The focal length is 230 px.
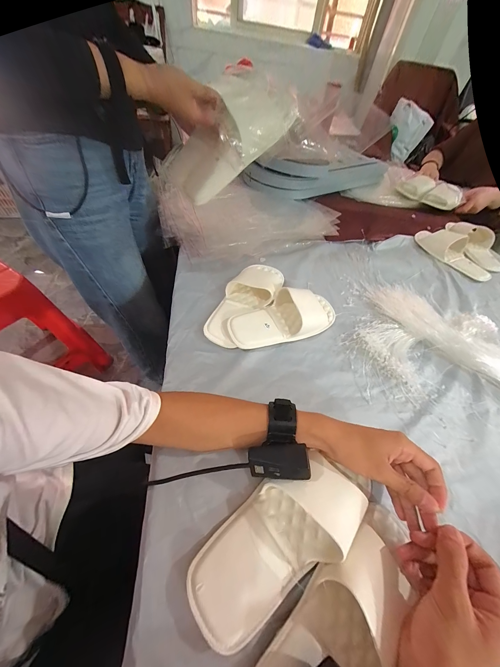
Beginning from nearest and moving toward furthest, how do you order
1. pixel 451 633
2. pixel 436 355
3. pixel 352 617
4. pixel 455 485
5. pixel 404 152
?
pixel 451 633 < pixel 352 617 < pixel 455 485 < pixel 436 355 < pixel 404 152

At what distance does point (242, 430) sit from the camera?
0.296m

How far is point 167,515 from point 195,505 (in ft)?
0.108

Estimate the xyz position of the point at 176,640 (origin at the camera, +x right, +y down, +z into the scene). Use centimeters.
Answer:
(-7.1, 29.5, 22.4)

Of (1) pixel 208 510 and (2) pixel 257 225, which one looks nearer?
(1) pixel 208 510

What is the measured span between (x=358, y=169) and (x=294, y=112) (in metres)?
0.612

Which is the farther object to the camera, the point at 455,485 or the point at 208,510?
the point at 455,485

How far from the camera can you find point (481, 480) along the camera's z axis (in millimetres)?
334

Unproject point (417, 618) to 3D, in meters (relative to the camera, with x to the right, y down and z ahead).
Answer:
(0.147, 0.251, 0.205)

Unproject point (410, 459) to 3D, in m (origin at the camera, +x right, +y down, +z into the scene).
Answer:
(0.192, 0.150, 0.278)

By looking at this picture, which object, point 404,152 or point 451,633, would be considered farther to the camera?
point 404,152

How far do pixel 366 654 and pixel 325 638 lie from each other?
4.2 centimetres

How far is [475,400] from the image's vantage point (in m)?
0.400

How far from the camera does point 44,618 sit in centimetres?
31.3

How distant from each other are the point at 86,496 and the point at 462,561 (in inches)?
19.34

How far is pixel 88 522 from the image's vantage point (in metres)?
0.359

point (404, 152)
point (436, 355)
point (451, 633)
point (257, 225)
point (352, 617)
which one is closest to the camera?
point (451, 633)

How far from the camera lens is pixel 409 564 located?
243 mm

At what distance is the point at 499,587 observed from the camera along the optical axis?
211 millimetres

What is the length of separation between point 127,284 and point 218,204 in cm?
33.2

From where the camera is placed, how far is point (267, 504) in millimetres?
280

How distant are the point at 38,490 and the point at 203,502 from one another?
0.901 ft

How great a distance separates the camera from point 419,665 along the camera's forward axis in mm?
187
